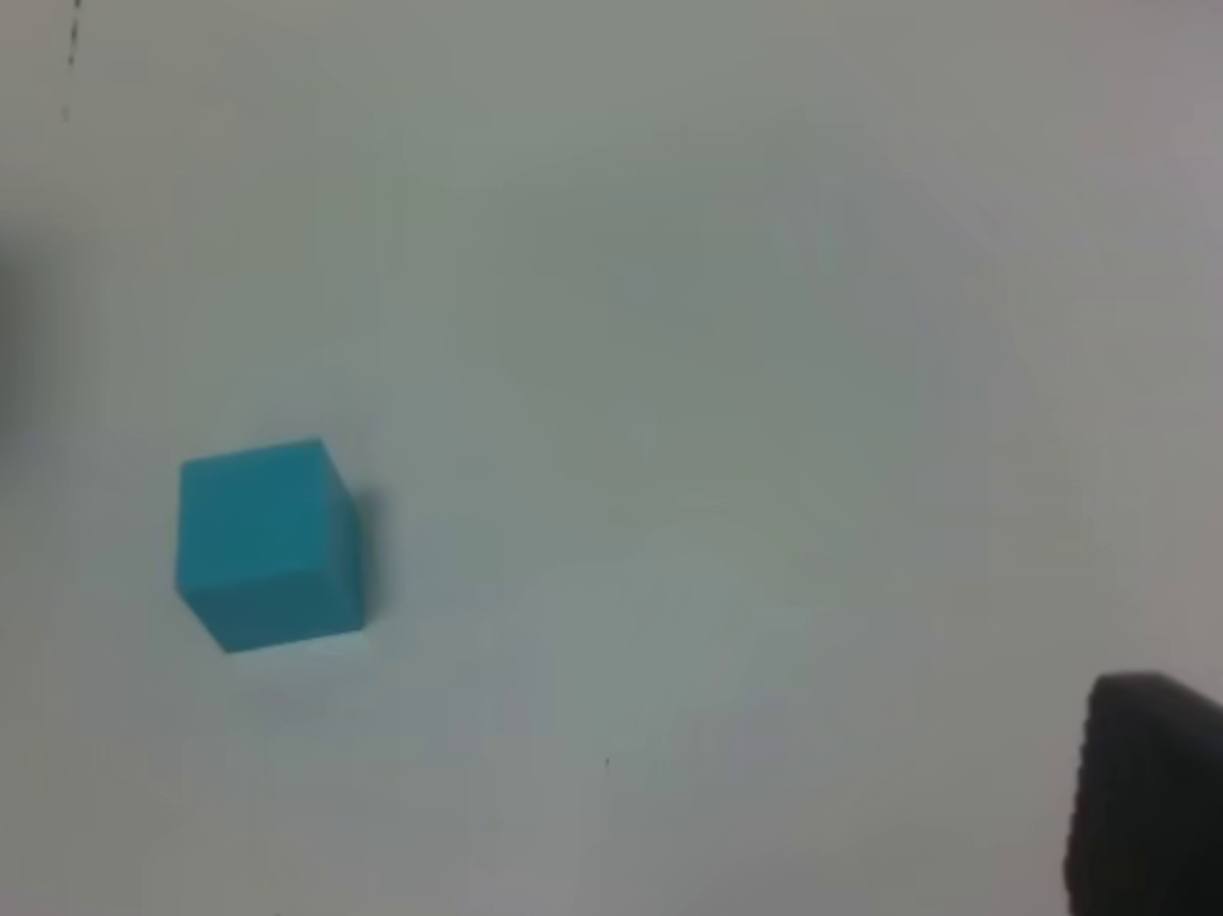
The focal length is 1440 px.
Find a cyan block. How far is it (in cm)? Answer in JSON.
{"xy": [267, 516], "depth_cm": 39.6}
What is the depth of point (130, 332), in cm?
50.4
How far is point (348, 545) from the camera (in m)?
0.42
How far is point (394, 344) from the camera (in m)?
0.48
